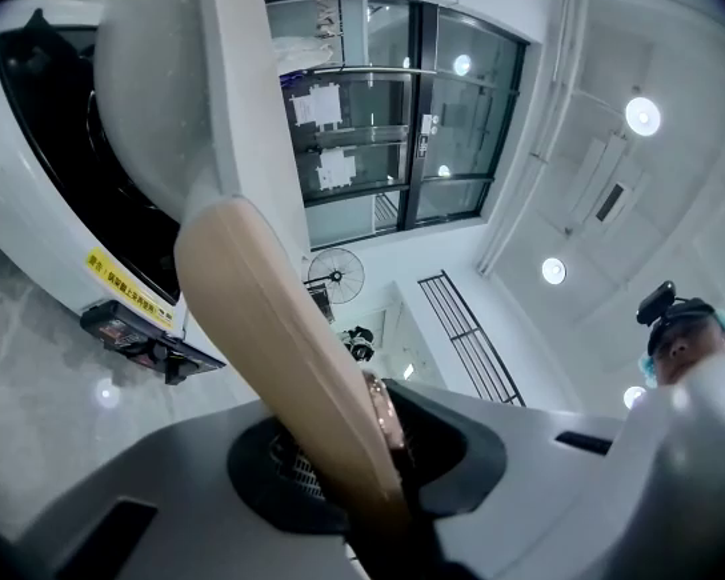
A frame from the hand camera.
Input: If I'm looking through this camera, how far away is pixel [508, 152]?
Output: roughly 271 centimeters
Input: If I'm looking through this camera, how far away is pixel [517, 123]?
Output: roughly 225 centimeters
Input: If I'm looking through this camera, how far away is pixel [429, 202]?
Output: roughly 348 centimeters
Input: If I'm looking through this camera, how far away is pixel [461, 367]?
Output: roughly 340 centimeters
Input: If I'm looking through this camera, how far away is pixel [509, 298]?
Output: roughly 410 centimeters
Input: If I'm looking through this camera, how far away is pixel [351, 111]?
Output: roughly 195 centimeters
